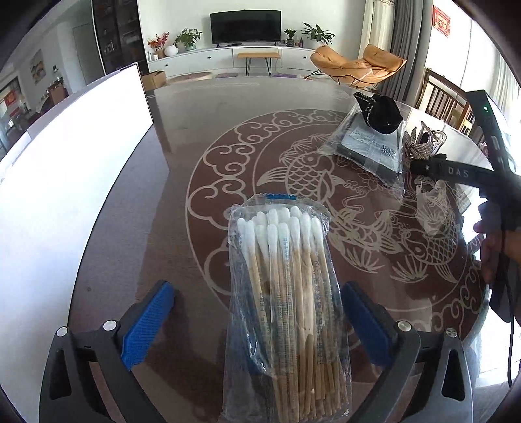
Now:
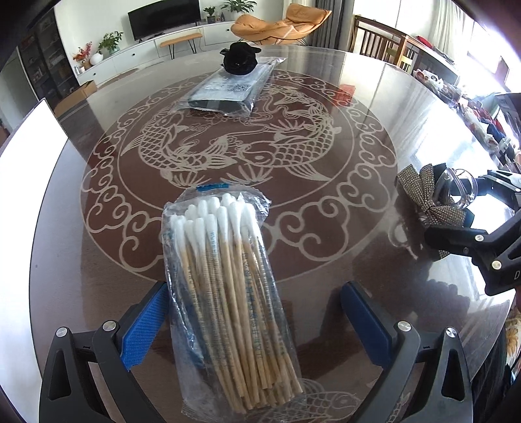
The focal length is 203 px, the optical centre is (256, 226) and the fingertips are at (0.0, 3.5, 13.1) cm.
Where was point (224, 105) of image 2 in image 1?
[382, 171]
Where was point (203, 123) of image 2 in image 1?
[360, 183]
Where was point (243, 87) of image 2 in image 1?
[389, 151]
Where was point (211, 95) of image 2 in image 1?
[364, 150]
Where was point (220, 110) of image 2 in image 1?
[378, 175]
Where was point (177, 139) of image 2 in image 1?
[338, 195]
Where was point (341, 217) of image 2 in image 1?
[460, 318]
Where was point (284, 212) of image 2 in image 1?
[434, 312]
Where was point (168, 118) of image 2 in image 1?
[315, 158]
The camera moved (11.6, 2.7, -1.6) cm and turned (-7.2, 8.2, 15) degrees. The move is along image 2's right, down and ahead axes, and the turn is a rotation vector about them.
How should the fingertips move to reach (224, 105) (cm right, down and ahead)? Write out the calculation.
Same point in image 1: (382, 171)
Lens distortion: too large to triangulate
Estimated depth ≈ 19.2 cm
Right of the camera ≈ -3.5 cm
Down from the camera ≈ -13.3 cm
Offset = (right, down, depth) − fingertips = (-3.5, -13.3, 19.2) − (0.0, 3.5, 13.1) = (-3.5, -16.8, 6.1) cm
If I closed now, would that point be between the fingertips? no
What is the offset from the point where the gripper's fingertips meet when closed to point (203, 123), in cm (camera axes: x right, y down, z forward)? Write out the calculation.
Same point in image 1: (360, 183)
Lens distortion: too large to triangulate
Estimated depth ≈ 19.4 cm
Right of the camera ≈ -5.8 cm
Down from the camera ≈ -11.3 cm
Offset = (right, down, depth) − fingertips = (-5.8, -11.3, 19.4) − (0.0, 3.5, 13.1) = (-5.8, -14.8, 6.3) cm
If I closed now, would that point be between the fingertips? no
